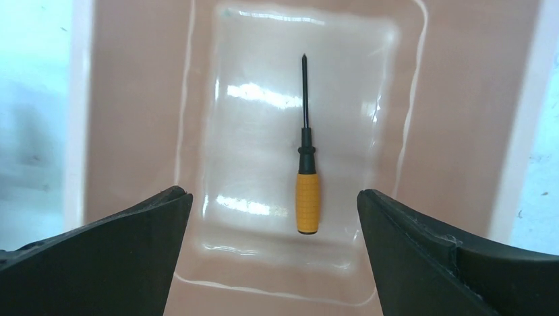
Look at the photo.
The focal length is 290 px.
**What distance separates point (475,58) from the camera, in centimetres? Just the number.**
26.3

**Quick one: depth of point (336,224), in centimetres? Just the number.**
28.6

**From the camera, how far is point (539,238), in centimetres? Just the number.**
28.3

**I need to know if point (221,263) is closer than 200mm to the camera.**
No.

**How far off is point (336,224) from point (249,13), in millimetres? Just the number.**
213

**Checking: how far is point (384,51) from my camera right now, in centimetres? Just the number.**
26.3

